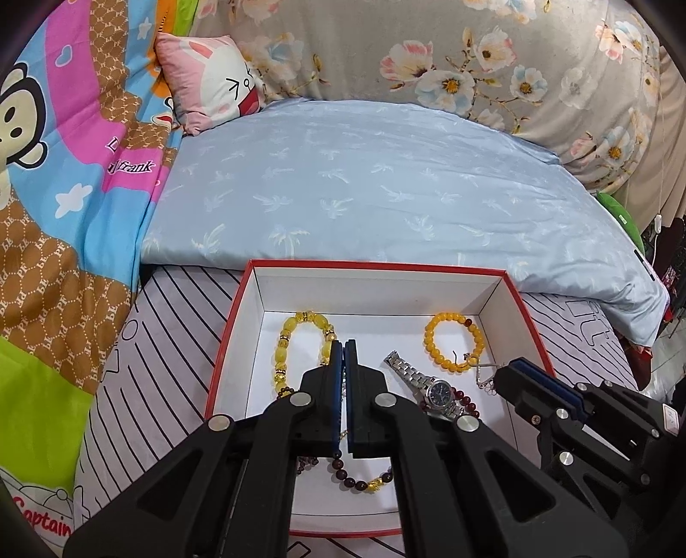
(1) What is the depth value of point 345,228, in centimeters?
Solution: Its depth is about 28.5 cm.
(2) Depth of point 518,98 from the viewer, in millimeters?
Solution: It's about 656 mm away.
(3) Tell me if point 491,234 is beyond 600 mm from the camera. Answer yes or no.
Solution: no
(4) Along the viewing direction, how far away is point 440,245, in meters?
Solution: That's 0.280 m.
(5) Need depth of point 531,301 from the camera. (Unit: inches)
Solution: Close to 10.7 in.
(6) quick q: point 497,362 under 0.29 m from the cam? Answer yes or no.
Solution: yes
